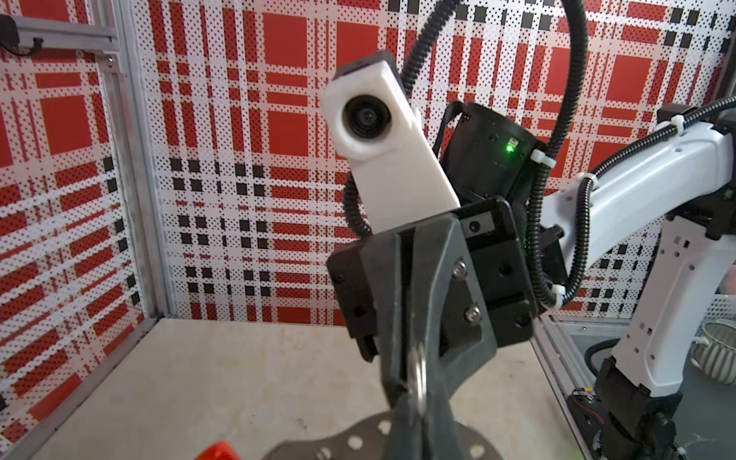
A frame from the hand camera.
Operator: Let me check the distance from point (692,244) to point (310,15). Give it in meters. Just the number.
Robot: 0.591
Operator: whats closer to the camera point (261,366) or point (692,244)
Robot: point (692,244)
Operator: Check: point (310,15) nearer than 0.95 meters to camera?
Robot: Yes.
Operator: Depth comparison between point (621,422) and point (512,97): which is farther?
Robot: point (512,97)
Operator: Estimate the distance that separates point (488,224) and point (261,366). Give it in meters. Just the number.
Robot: 0.551
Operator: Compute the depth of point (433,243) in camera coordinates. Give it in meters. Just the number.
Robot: 0.150
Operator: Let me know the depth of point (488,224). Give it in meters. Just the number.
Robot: 0.176
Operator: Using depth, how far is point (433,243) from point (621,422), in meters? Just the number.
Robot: 0.440
